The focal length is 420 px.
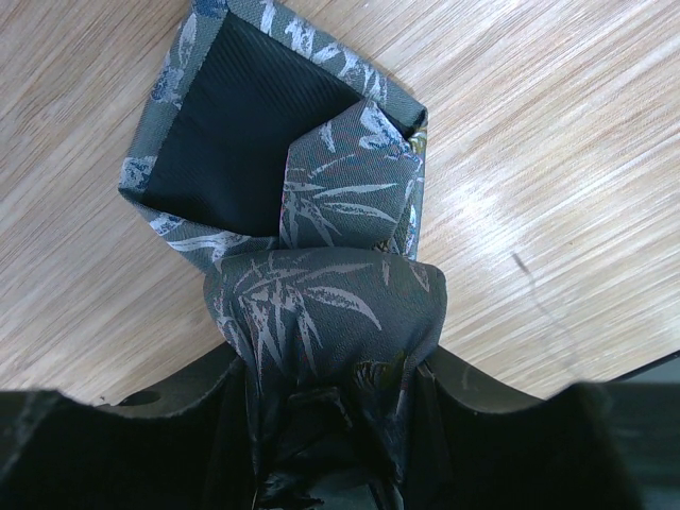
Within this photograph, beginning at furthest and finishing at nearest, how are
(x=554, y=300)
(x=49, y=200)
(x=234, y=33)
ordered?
(x=554, y=300), (x=49, y=200), (x=234, y=33)

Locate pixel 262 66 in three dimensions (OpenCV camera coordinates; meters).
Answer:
(-0.017, -0.042, 0.091)

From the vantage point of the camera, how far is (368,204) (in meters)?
0.102

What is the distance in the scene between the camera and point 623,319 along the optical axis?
0.680ft

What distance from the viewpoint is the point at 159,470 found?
3.0 cm

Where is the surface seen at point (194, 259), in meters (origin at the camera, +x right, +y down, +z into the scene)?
(-0.040, 0.001, 0.114)

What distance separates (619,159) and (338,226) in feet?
0.321

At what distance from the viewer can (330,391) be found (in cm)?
8.9

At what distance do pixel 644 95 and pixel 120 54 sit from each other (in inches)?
5.37

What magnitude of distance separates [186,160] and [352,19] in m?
0.050

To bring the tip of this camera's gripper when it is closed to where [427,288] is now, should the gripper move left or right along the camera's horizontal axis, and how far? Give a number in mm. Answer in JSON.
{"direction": "right", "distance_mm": 23}

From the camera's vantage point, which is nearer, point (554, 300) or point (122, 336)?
point (122, 336)

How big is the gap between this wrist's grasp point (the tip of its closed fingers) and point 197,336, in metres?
0.053

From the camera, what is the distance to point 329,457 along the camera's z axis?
0.089m

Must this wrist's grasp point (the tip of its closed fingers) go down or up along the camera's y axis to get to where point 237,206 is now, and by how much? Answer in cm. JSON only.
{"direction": "up", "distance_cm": 3.1}

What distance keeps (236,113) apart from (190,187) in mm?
22

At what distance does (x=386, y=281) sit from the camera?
0.302ft

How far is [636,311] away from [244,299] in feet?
0.664

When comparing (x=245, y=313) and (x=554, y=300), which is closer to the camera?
(x=245, y=313)

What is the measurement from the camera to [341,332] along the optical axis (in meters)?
0.089

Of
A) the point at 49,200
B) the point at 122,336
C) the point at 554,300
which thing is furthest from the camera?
the point at 554,300

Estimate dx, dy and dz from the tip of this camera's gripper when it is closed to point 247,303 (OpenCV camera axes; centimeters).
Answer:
(-1.8, -0.8, -5.5)

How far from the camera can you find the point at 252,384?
75mm

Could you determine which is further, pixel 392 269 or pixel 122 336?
pixel 122 336

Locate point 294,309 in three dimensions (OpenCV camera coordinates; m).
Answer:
(-0.010, 0.011, 0.090)

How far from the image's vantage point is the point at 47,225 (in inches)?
4.42

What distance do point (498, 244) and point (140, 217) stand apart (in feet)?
0.389
